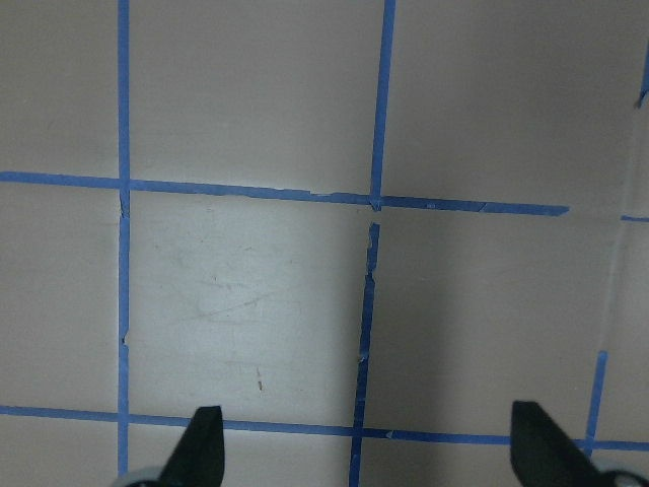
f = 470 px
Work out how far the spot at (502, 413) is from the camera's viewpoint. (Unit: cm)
Around 48.6 cm.
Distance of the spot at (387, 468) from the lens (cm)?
Roughly 49.5 cm.
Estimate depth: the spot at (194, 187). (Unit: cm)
Maybe 45.1 cm.
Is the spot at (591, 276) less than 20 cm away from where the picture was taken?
no
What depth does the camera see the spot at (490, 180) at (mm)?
About 451 mm from the camera.
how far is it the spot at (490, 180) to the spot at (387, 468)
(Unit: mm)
approx 314 mm
